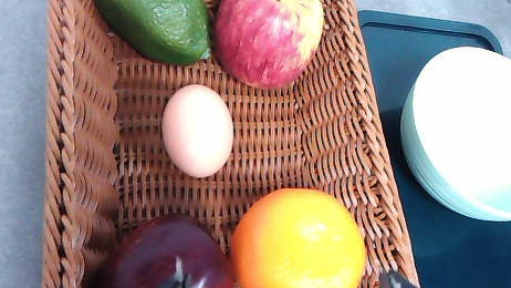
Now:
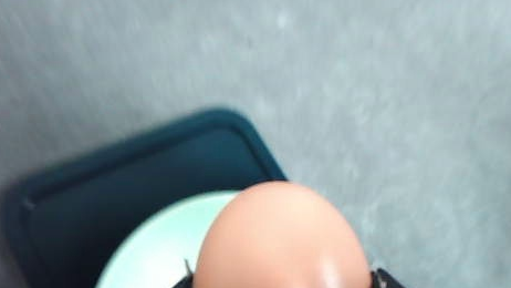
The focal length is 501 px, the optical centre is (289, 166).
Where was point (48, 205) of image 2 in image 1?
[374, 32]
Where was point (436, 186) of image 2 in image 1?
out of view
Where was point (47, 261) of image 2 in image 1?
hidden
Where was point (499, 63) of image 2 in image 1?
out of view
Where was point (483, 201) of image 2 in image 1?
out of view
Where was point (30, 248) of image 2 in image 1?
hidden
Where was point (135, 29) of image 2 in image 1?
out of view
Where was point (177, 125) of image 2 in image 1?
[456, 24]
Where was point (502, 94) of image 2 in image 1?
out of view
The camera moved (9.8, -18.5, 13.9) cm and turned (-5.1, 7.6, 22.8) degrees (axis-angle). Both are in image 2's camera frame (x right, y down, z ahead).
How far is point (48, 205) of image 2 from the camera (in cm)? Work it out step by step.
In image 1: (374, 32)
Lens distortion: small
With the camera's turn undone = (374, 32) rotated by (5.1, -7.6, -22.8) degrees = (241, -25)
Disparity in y = -25 - 205 = -230 px
Pixels from centre = -25 - 166 = -191 px
Depth = (focal length × move down - pixels from centre × move ahead) / disparity = (501 × (-18.5) - (-191) × 13.9) / (-230) = (-9268.5 - (-2654.9)) / (-230) = -6613.6 / (-230) = 28.8 cm
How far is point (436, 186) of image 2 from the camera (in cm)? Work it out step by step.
In image 1: out of view, so can't triangulate
Estimated depth ≈ 38.6 cm
